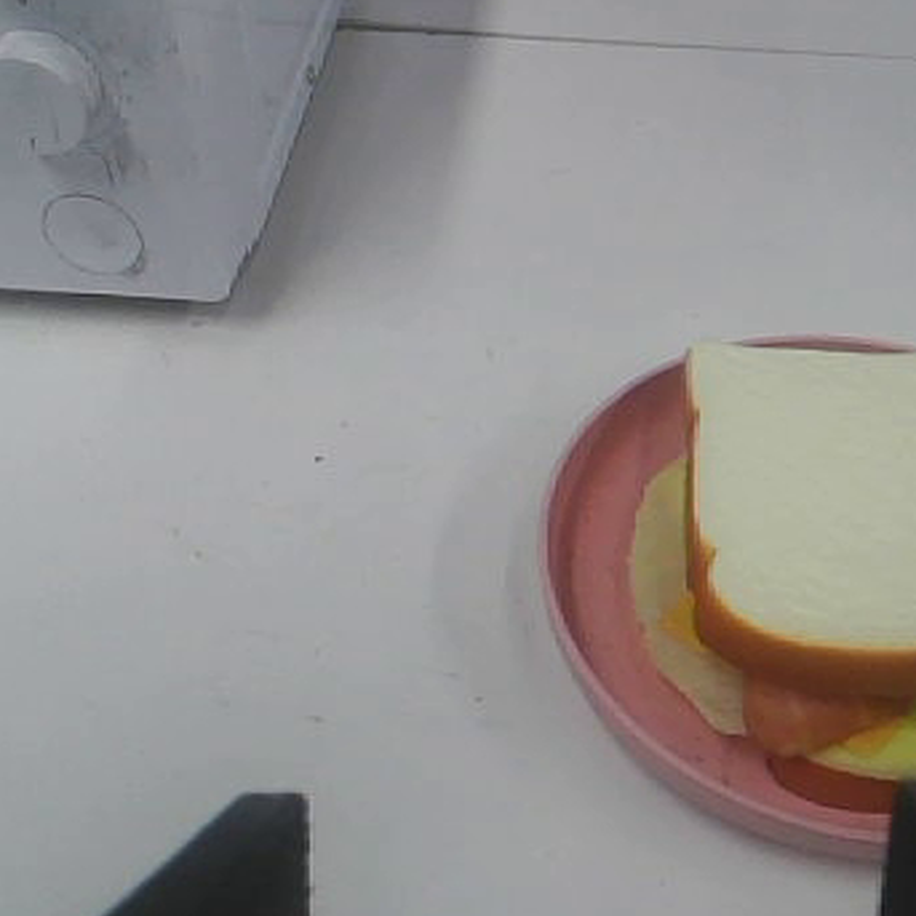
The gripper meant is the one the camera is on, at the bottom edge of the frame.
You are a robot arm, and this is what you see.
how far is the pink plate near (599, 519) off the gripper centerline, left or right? 9 mm to the right
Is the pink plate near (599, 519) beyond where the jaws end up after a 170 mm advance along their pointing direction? yes
